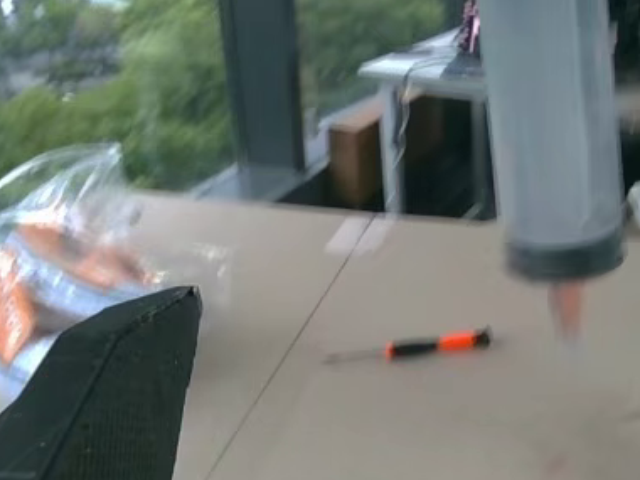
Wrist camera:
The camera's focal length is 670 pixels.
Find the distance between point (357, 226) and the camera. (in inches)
29.3in.

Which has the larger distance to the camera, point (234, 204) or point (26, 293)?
Point (234, 204).

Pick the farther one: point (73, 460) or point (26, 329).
Point (26, 329).

